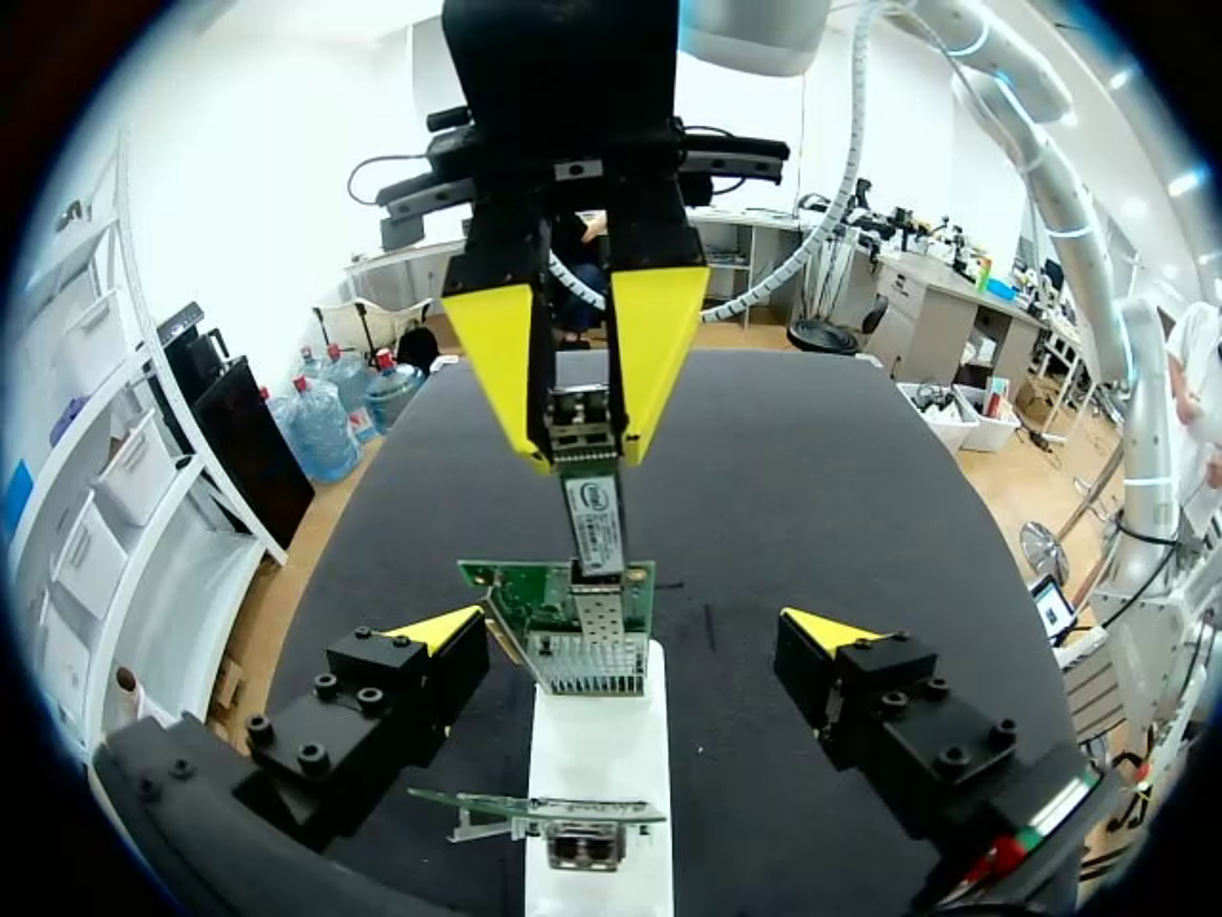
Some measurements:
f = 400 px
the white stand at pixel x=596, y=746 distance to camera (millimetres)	191
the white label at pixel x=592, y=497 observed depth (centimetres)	10.8
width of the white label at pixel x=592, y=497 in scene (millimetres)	13
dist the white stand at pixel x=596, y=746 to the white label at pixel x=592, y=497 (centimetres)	17.4
